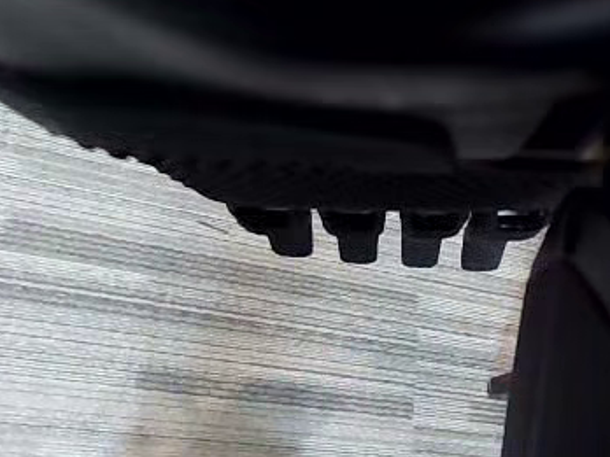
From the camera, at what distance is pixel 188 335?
21.79 inches

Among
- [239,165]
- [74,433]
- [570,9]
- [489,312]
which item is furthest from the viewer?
[489,312]

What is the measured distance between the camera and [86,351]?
53.6 cm

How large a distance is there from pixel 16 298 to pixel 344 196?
545mm

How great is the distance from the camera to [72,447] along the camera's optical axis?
1.660ft

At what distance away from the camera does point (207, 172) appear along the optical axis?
7.6 cm

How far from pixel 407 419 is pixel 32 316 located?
0.387 m

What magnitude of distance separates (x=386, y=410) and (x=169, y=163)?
533 mm

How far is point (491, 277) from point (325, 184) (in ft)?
1.963

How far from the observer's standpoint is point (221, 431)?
1.722ft

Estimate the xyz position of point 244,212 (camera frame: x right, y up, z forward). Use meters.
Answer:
(-0.011, 0.002, 0.104)

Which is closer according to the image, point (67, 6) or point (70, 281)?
point (67, 6)

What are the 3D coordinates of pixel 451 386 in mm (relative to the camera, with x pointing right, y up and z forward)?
(168, -182, 571)

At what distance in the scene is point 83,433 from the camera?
0.511 meters

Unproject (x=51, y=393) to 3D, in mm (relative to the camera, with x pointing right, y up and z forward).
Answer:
(-235, -157, 520)

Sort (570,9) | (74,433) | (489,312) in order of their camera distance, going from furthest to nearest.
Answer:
1. (489,312)
2. (74,433)
3. (570,9)

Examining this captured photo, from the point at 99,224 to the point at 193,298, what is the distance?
115 millimetres

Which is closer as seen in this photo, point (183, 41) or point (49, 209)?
point (183, 41)

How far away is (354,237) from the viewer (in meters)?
0.121

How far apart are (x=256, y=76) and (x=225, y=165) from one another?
21 millimetres

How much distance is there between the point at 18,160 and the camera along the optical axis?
589mm

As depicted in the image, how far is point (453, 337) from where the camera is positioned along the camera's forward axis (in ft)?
1.940

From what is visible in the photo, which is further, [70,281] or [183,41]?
[70,281]
